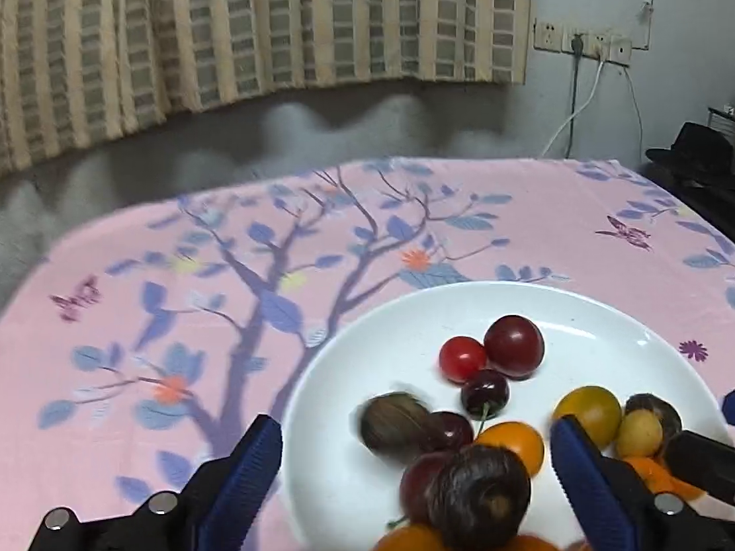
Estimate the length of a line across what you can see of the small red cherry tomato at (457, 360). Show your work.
True span ≈ 3.0 cm
Edges: (441, 373), (480, 343)
Span in pixels = √((480 - 441)² + (373 - 343)²) = 49 px
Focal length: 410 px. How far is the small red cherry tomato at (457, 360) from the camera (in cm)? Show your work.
Distance = focal length · true span / span in pixels = 410 · 3.0 / 49 = 25.1 cm
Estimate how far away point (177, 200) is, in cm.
47.7
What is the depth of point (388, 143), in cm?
93.9
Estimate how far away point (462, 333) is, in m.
0.282
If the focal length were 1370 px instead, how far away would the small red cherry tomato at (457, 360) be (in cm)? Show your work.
Distance = focal length · true span / span in pixels = 1370 · 3.0 / 49 = 83.9 cm
